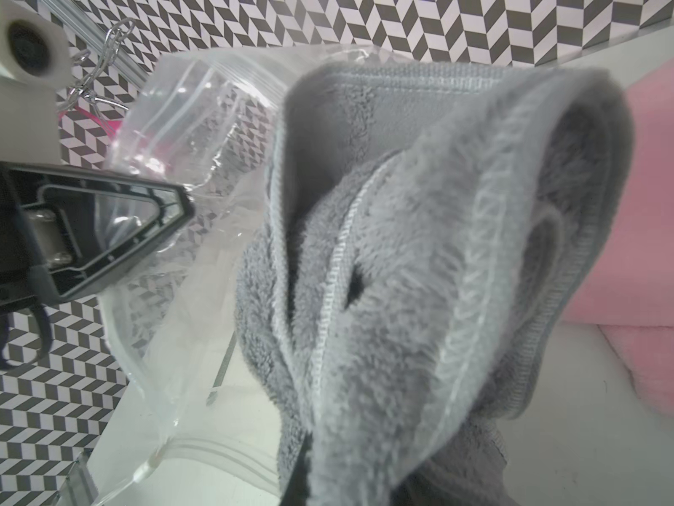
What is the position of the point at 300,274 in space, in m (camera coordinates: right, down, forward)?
(-0.009, 0.005, 0.069)

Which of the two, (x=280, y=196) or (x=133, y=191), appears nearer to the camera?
(x=280, y=196)

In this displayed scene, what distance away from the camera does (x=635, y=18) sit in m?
0.327

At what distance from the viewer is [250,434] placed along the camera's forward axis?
321 mm

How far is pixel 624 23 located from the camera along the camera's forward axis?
33.2cm

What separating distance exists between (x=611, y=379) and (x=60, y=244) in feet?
1.111

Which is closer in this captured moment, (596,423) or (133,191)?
(133,191)

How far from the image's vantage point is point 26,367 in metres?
0.449

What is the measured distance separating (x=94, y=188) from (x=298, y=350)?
0.436 ft

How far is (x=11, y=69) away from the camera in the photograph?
118mm

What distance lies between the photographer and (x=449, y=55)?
0.405m

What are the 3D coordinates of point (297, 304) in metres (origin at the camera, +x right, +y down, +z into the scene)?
(-0.010, 0.012, 0.069)

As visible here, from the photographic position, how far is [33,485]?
47.6 centimetres

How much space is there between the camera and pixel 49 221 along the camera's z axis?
0.124 meters

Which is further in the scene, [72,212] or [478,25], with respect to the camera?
[478,25]

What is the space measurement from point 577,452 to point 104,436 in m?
0.667
